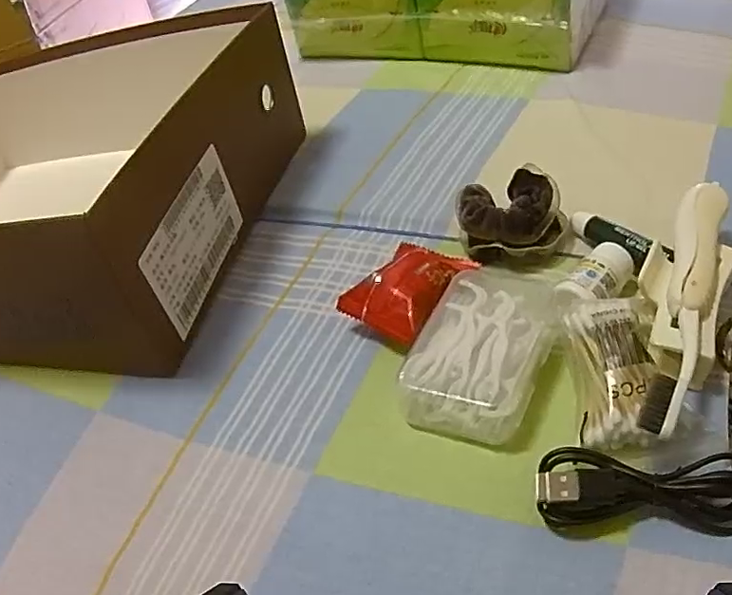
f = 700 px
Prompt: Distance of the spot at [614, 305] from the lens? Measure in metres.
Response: 0.33 metres

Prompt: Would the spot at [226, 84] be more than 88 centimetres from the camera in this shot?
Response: Nope

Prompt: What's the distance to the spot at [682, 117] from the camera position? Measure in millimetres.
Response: 490 millimetres

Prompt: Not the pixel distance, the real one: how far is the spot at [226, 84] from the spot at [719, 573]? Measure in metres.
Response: 0.39 metres

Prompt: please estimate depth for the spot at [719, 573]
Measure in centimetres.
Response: 25 centimetres

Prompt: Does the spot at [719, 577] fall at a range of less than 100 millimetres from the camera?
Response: Nope

